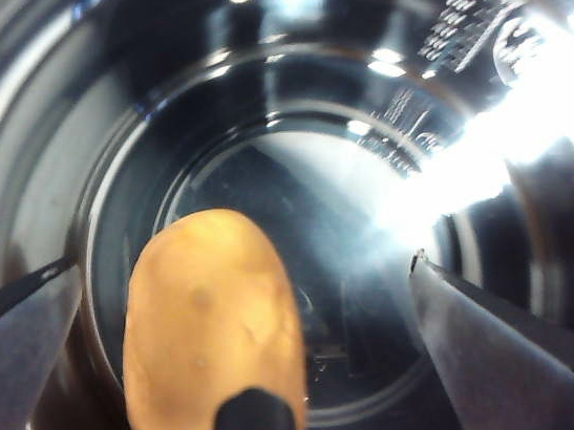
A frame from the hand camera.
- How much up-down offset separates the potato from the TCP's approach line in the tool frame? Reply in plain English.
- You need 0.6 in down.
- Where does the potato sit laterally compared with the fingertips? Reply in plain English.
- 0.4 in to the left, approximately.
